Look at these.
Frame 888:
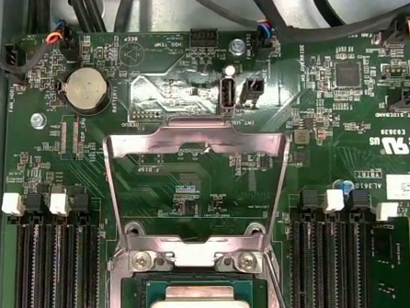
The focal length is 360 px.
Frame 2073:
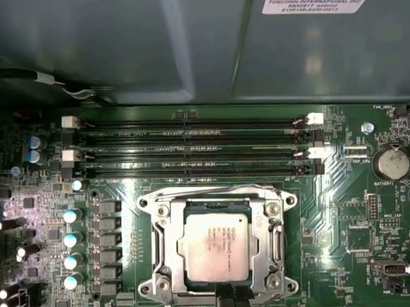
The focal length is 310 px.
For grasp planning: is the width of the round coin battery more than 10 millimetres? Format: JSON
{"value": true}
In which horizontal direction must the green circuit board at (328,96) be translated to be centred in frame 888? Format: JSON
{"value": "left"}
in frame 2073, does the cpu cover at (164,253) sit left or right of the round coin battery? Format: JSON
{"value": "left"}
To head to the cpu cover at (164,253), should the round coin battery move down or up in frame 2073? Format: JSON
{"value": "down"}
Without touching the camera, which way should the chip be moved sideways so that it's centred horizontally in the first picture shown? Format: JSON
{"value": "left"}
